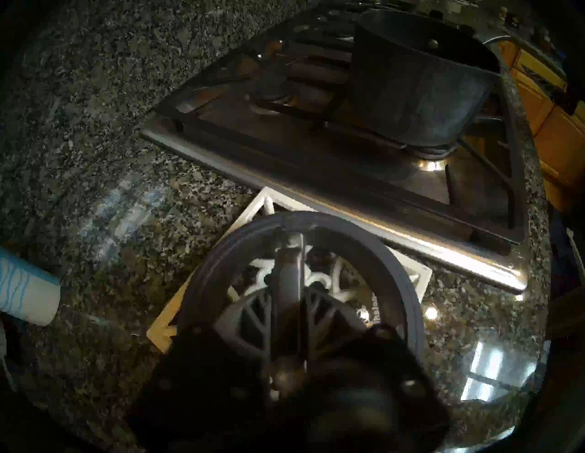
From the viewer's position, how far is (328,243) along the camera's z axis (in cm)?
15.3

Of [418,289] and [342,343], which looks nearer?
[342,343]

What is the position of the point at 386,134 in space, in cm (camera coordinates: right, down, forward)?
(9.7, -9.6, 22.0)

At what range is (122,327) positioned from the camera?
0.182m

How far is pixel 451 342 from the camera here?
0.534 feet

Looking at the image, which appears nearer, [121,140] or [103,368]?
[103,368]

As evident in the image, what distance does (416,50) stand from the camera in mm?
140

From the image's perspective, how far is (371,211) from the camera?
220 millimetres

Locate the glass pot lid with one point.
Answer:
(396,268)

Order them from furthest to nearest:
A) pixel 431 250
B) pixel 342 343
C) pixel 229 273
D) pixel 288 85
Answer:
pixel 288 85, pixel 431 250, pixel 229 273, pixel 342 343

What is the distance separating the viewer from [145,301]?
7.63 inches

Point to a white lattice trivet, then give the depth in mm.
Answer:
(263, 201), 218 mm

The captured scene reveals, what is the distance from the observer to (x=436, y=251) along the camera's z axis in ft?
0.643

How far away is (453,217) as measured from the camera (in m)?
0.180

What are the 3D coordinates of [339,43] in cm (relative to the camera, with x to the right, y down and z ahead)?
(8.7, -33.3, 35.8)

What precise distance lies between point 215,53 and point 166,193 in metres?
0.350

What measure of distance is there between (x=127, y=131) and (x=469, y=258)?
48.9 centimetres

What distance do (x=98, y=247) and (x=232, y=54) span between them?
0.379m

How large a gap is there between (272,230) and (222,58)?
1.249 ft
